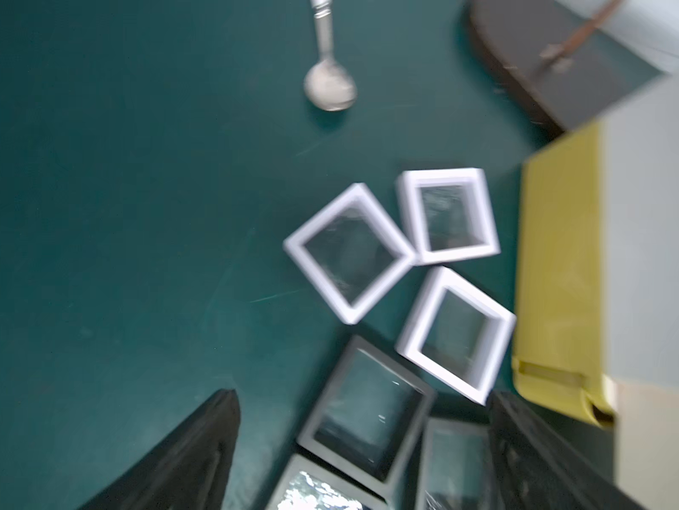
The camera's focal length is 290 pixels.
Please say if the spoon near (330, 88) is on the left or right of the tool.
left
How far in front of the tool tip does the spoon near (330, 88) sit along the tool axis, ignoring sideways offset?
0.191 m
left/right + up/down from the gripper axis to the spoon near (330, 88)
left by 0.026 m; up by 0.092 m
